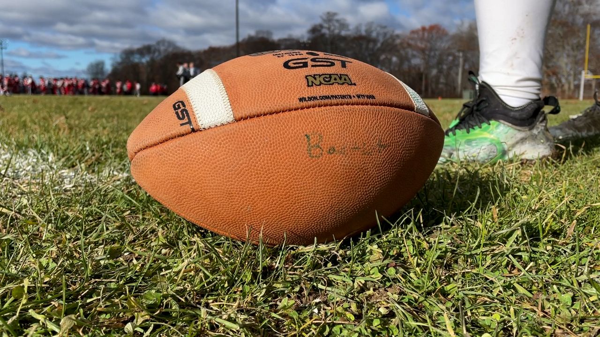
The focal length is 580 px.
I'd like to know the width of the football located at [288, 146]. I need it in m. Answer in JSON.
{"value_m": 0.163}
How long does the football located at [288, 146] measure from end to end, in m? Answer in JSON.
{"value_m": 0.265}
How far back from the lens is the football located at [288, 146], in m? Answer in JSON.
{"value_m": 0.478}
